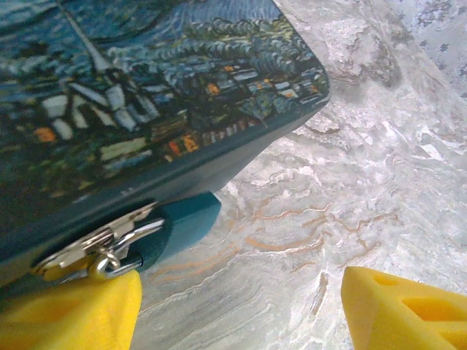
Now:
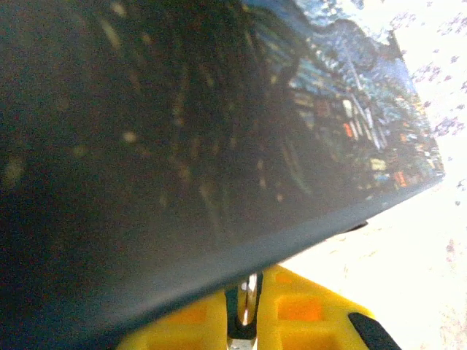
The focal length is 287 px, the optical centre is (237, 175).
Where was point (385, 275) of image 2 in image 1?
[390, 272]
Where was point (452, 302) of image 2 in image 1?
out of view
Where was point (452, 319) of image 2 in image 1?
out of view
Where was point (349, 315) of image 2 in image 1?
on the gripper
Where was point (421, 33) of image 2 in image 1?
out of view
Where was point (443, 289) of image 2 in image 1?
out of view
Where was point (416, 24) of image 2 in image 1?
out of view
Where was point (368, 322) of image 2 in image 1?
on the gripper
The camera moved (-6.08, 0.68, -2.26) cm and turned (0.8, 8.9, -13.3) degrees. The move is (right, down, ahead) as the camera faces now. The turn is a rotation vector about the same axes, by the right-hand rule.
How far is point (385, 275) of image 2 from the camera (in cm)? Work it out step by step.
Match in image 1: (390, 272)
Lens distortion: small
Without the rotation = (390, 272) rotated by (-0.8, -8.9, 13.3) degrees = (313, 296)
Disparity in x = 313 - 385 = -72 px
Pixels from centre = 313 - 237 = 76 px
Depth = (focal length * move right - pixels from centre * move ahead) / disparity = (287 * (-6.08) - 76 * (-2.26)) / (-72) = (-1744.96 - (-171.76)) / (-72) = -1573.2 / (-72) = 21.9 cm
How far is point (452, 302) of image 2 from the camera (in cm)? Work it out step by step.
Match in image 1: out of view, so can't triangulate
Depth by eye ~ 31.4 cm
